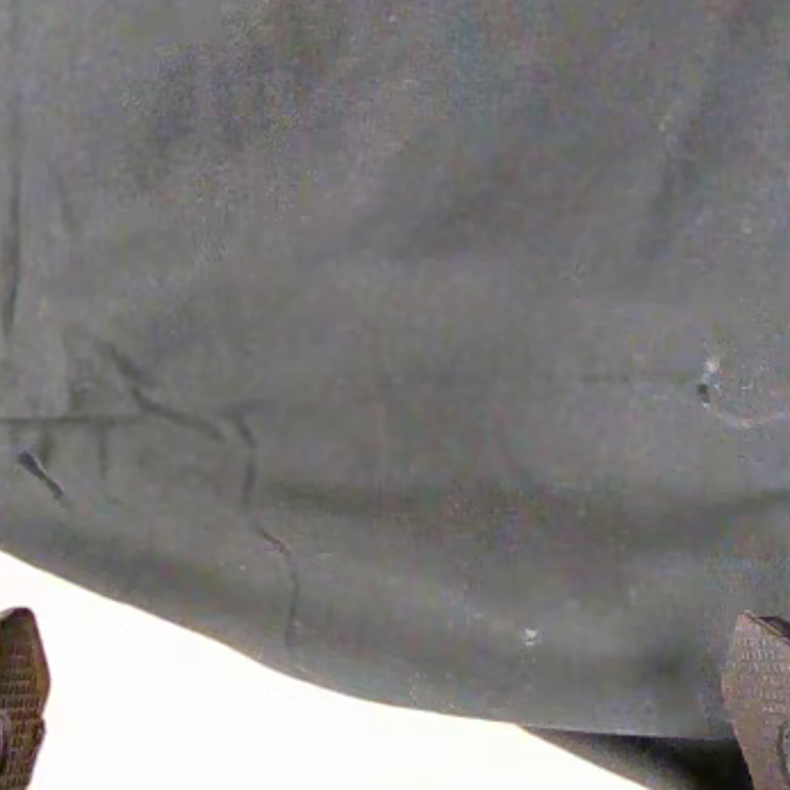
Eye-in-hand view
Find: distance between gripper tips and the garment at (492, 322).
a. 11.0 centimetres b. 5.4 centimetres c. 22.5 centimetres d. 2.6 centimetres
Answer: a
